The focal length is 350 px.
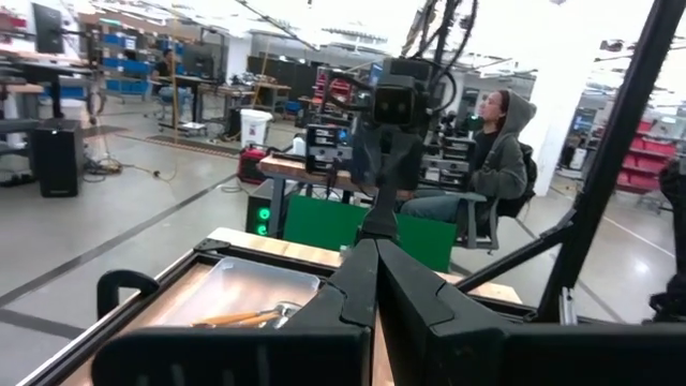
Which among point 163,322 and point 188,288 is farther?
point 188,288

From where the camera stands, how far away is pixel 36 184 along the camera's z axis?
121.10 inches

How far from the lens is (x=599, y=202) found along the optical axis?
602 millimetres

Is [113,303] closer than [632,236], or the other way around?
[113,303]

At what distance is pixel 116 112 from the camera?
18.378ft

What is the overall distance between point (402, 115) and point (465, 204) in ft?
5.162

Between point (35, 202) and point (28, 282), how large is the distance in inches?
49.18

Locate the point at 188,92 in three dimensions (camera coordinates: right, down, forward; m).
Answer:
(-2.426, -1.590, 5.328)

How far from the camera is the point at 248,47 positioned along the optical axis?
16.535 feet

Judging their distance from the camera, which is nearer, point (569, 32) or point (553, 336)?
point (553, 336)

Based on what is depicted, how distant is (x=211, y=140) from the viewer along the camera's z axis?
17.633 feet

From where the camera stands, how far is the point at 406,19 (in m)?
4.672

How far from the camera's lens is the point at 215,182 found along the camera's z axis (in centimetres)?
389.9

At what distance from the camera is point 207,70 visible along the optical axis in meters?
5.008

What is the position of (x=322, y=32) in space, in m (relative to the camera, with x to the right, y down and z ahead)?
(-0.324, -2.286, 4.848)

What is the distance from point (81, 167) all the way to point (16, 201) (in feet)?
1.802

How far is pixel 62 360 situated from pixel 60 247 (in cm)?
236.2
